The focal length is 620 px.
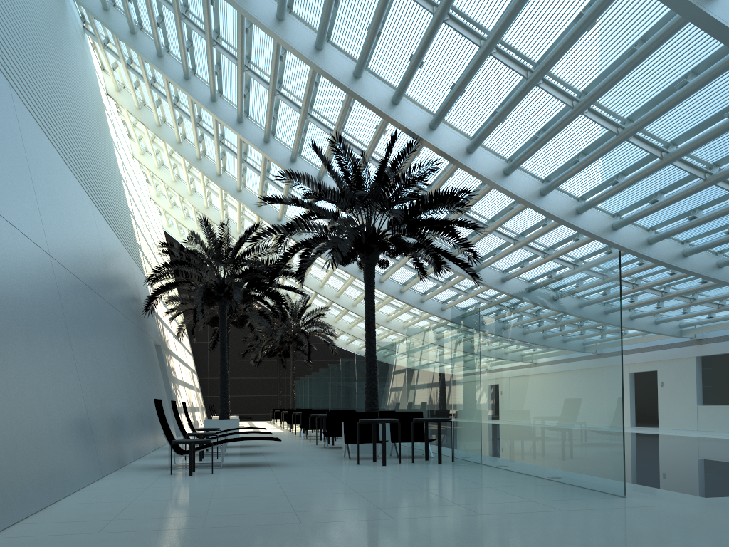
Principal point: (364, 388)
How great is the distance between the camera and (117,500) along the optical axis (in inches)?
267

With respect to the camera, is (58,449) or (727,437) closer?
(58,449)

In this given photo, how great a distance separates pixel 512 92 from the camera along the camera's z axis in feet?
38.5

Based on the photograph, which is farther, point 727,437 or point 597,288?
point 727,437

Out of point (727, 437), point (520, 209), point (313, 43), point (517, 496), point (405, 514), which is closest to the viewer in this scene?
point (405, 514)

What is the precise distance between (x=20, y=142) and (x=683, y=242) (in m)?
13.8

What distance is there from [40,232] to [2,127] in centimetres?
137

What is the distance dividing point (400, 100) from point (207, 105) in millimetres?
7930

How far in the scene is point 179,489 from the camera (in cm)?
761

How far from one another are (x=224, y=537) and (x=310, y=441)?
12679 mm

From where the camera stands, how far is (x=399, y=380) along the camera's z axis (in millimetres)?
15668

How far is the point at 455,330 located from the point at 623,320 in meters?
13.0

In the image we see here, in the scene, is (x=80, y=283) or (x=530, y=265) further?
(x=530, y=265)

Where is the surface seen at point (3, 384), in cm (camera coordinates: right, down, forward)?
(-345, -5, 594)

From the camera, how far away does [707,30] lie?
7918mm

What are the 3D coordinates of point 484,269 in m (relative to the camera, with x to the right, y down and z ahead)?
(3.88, -3.86, 20.08)

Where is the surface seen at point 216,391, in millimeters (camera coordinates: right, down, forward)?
(-10154, 159, 42458)

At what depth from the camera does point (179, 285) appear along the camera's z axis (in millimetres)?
17872

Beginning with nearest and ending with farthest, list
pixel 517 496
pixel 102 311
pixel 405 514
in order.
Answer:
pixel 405 514
pixel 517 496
pixel 102 311

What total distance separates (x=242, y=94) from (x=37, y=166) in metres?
9.02

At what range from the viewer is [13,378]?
245 inches

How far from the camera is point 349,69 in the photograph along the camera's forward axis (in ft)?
42.9

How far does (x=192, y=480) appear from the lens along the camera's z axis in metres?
8.56
